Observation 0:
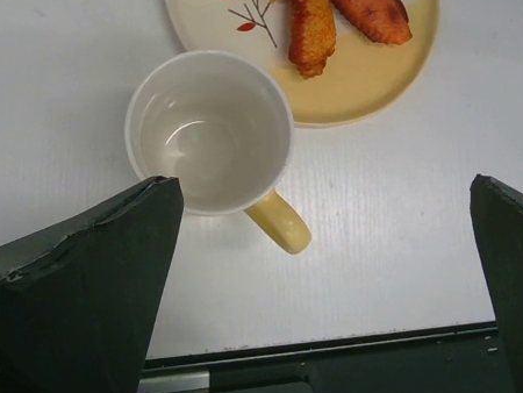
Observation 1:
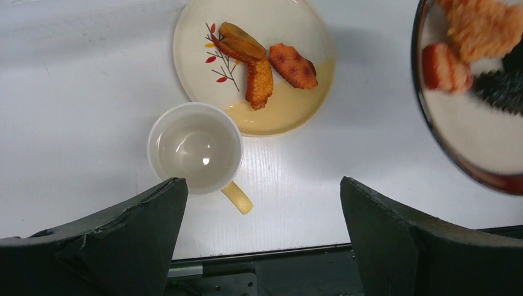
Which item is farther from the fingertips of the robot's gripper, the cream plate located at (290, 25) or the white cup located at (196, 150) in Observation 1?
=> The cream plate.
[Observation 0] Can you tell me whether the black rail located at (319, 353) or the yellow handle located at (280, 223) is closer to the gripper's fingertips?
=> The yellow handle.
